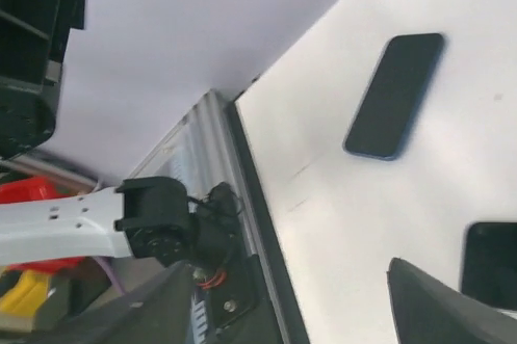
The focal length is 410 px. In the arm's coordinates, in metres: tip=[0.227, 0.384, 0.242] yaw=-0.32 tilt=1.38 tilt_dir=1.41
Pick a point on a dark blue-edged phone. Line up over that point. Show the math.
Dark blue-edged phone: at (382, 127)
Going straight down, the gripper lands at: (480, 341)
Offset right in the picture ≈ -0.054 m
Offset up in the picture ≈ 0.221 m
Picture right, in the arm's axes = (cos(yaw), sin(yaw)) = (cos(-0.32), sin(-0.32)) = (0.949, -0.315)
Picture up, in the arm's axes = (-sin(yaw), cos(yaw)) = (0.315, 0.949)
Move = offset right × picture right + offset up × picture up = -0.054 × (0.949, -0.315) + 0.221 × (0.315, 0.949) = (0.018, 0.227) m
Target = tip + move = (0.227, 0.384) + (0.018, 0.227) = (0.245, 0.611) m
Distance to move = √(0.018² + 0.227²) = 0.228 m
Lined up already (within 0.02 m)? 0.228 ≥ 0.02, so no
